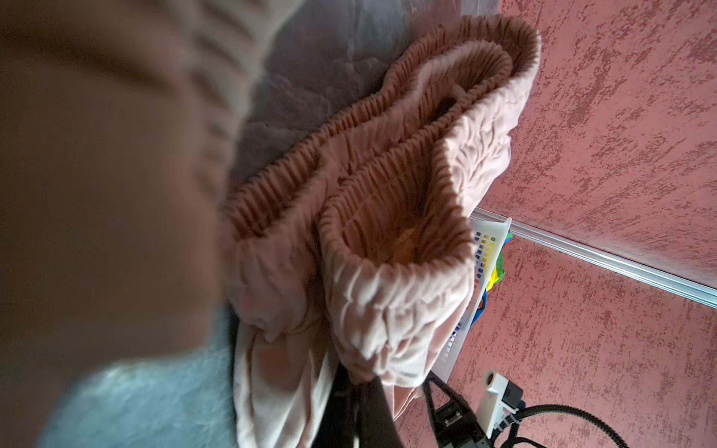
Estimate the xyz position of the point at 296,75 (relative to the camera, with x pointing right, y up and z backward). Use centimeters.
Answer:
(-1.7, 3.9, -7.1)

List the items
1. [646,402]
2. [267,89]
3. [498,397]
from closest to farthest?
[267,89], [498,397], [646,402]

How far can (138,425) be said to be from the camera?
0.220 feet

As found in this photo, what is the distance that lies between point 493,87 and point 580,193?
0.567 metres

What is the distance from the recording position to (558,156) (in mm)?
442

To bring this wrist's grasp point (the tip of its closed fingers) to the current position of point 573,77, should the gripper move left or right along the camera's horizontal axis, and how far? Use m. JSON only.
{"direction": "right", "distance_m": 0.270}

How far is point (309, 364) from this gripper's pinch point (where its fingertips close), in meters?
0.020

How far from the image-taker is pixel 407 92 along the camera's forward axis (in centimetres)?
10.1

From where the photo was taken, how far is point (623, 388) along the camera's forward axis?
64.6cm

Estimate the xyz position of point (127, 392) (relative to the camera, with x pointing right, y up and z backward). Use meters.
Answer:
(-0.056, -0.039, -0.061)

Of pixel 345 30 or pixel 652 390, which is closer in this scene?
pixel 345 30

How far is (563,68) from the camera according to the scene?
1.008 feet

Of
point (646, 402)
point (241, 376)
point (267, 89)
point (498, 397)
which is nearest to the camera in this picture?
point (267, 89)

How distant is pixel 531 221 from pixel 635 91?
1.691 ft

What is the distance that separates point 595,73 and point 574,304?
669 mm

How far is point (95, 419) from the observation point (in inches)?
2.24

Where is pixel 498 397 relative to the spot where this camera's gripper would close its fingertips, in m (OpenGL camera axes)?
(0.219, -0.200, -0.292)

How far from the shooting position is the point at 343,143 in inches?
3.40

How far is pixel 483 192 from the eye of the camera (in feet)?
0.384

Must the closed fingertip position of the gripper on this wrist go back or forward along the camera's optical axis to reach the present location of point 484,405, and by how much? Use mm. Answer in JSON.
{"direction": "forward", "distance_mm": 302}

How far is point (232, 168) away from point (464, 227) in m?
0.067

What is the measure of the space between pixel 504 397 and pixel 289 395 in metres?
0.439

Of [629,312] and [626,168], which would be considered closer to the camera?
[626,168]

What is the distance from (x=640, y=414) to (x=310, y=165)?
1.017 metres

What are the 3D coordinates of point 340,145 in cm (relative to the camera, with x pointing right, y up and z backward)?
(-0.5, 2.4, -8.6)

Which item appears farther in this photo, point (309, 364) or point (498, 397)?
point (498, 397)

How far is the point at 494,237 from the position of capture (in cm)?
49.4
